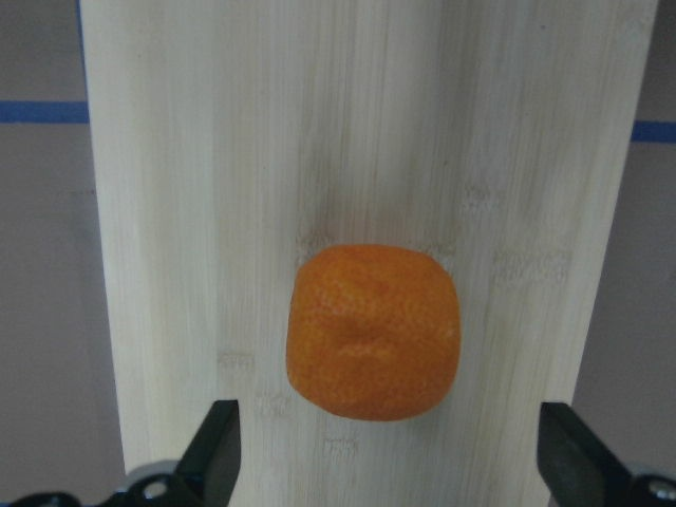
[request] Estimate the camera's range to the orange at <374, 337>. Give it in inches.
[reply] 7.0 in, roughly.
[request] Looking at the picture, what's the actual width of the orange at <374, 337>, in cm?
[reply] Approximately 6.5 cm.
